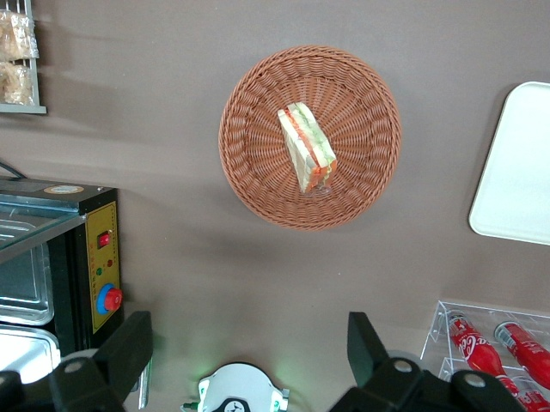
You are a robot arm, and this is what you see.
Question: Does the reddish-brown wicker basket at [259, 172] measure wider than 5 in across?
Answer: yes

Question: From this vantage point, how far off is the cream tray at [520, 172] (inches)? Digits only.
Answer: 22.5

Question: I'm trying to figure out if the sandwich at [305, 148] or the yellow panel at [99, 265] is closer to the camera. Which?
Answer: sandwich

